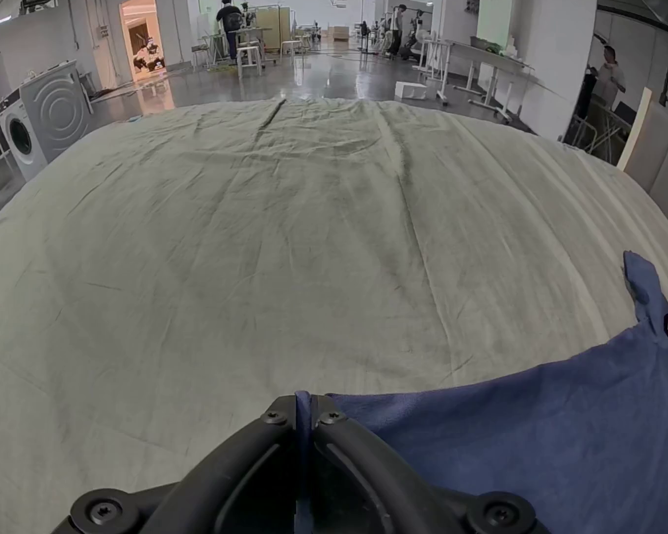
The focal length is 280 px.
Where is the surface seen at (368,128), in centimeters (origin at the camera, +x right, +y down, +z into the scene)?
(6.8, -25.9, 48.4)

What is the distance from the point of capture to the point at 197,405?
0.150m

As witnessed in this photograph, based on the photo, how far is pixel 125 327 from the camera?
0.181 m

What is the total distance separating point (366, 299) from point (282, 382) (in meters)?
0.091

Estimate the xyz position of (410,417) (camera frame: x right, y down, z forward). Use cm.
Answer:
(4.4, 8.2, 13.7)

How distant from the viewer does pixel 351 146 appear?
0.420 m

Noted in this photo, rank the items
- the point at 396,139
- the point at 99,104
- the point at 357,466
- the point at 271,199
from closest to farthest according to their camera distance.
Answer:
the point at 357,466, the point at 271,199, the point at 396,139, the point at 99,104

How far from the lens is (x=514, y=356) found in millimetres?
187

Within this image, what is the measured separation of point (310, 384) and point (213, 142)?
440mm

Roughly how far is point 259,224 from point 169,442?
8.32 inches

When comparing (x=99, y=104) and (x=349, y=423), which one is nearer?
(x=349, y=423)

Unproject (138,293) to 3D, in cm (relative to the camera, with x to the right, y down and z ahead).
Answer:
(-17.2, 2.2, 20.5)

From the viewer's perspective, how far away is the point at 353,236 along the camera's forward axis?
0.879 ft

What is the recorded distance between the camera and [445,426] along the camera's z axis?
137 millimetres

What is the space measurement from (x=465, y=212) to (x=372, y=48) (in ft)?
22.917

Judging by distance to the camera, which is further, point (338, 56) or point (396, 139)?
point (338, 56)

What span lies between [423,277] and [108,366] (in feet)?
0.883

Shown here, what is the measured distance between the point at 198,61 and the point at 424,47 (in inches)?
182.50

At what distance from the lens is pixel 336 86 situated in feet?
9.571

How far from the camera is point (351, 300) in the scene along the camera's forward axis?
0.215 metres

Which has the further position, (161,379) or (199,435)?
(161,379)

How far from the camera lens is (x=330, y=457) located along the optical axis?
72 millimetres

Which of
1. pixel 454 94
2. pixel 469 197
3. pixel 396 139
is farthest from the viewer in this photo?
pixel 454 94
